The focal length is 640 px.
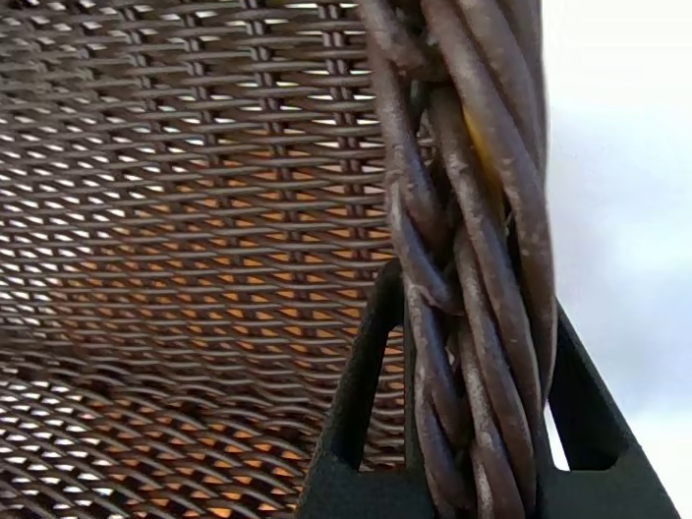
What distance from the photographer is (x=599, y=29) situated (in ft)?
1.083

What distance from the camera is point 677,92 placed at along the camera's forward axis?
0.310 metres

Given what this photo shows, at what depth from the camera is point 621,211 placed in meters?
0.335

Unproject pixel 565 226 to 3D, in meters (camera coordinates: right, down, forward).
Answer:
(0.126, -0.019, 0.355)

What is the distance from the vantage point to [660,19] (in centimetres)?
31.1

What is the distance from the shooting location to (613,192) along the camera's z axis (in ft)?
1.101

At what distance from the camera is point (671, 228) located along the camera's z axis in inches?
12.56

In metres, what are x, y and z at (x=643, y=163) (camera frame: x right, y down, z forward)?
(0.156, -0.050, 0.324)

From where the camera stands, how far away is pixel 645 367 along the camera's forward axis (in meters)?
0.336

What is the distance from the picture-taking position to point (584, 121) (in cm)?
34.1

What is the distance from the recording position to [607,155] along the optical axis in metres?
0.335
